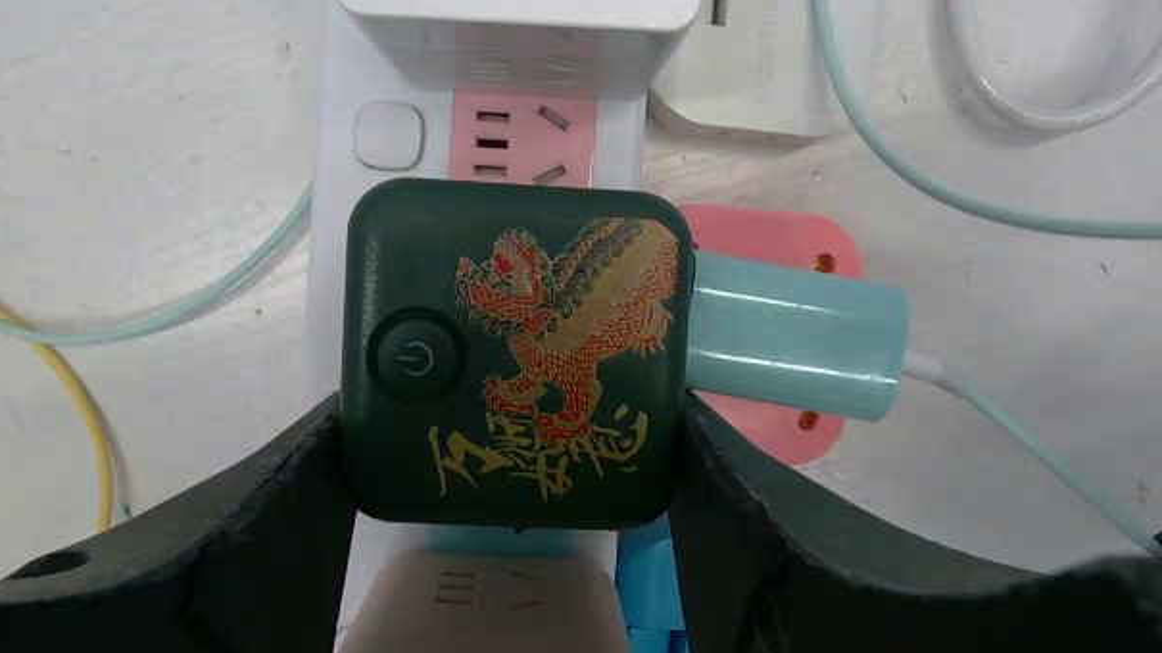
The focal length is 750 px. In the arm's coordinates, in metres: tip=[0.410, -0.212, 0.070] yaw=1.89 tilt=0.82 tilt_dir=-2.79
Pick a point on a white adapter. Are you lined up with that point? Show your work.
White adapter: pixel (746, 75)
Going straight down, the gripper lands at: (518, 402)
Error right in the image ≈ 0.056 m
Error up in the image ≈ 0.078 m
Image right, in the arm's axes = (cos(yaw), sin(yaw)) = (cos(1.89), sin(1.89)) = (-0.314, 0.949)
Image up, in the arm's axes = (-sin(yaw), cos(yaw)) = (-0.949, -0.314)
Move = error right × image right + error up × image up = 0.056 × (-0.314, 0.949) + 0.078 × (-0.949, -0.314) = (-0.092, 0.029) m
New position = tip + move = (0.410, -0.212) + (-0.092, 0.029) = (0.318, -0.183) m
Distance to move = √((-0.092)² + 0.029²) = 0.096 m
Lined up (within 0.02 m)? 0.096 ≥ 0.02, so no
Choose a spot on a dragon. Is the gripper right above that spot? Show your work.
Dragon: pixel (575, 310)
Going straight down, the gripper lands at: (518, 402)
Error right in the image ≈ 0.011 m
Error up in the image ≈ 0.021 m
Image right, in the arm's axes = (cos(yaw), sin(yaw)) = (cos(1.89), sin(1.89)) = (-0.314, 0.949)
Image up, in the arm's axes = (-sin(yaw), cos(yaw)) = (-0.949, -0.314)
Move = error right × image right + error up × image up = 0.011 × (-0.314, 0.949) + 0.021 × (-0.949, -0.314) = (-0.023, 0.004) m
New position = tip + move = (0.410, -0.212) + (-0.023, 0.004) = (0.387, -0.208) m
Distance to move = √((-0.023)² + 0.004²) = 0.023 m
Lined up (within 0.02 m)? 0.023 ≥ 0.02, so no
